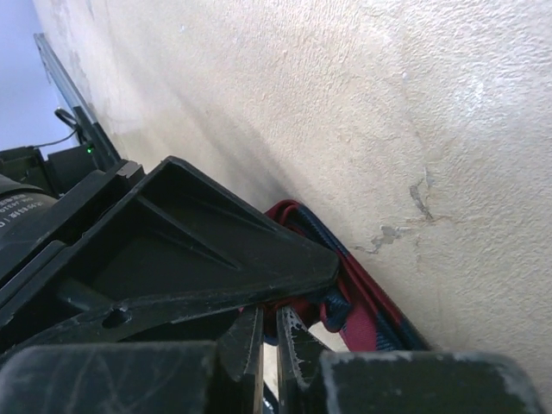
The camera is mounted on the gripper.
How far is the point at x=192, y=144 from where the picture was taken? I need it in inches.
9.6
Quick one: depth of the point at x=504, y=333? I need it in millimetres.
103
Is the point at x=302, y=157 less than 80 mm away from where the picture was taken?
nope
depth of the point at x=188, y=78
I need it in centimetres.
21.3
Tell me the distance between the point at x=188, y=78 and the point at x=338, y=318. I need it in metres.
0.153
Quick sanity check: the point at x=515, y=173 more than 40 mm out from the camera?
yep
